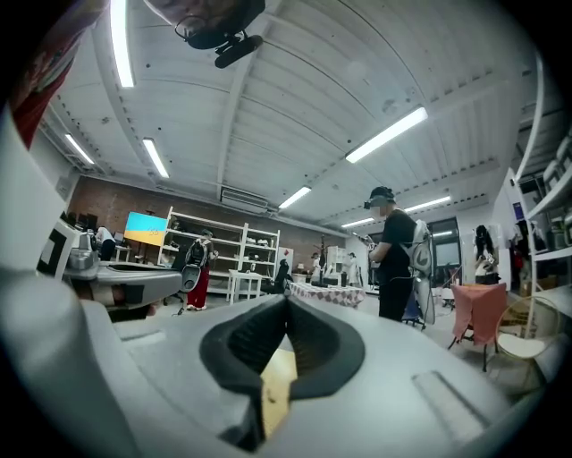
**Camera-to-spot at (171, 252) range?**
From where the picture was taken, the spot at (171, 252) is about 2.47 metres away.

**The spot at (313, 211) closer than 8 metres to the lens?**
Yep.

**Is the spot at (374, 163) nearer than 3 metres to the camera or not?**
Yep.

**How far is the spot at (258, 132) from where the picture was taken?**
The depth of the spot at (258, 132) is 1.74 metres.

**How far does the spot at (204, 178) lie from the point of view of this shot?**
From the look of it, the spot at (204, 178) is 2.85 metres from the camera.

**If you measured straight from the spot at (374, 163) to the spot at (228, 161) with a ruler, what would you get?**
From the spot at (374, 163) to the spot at (228, 161) it is 2.76 metres.

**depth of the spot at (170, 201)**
The estimated depth of the spot at (170, 201) from the camera is 2.97 metres.

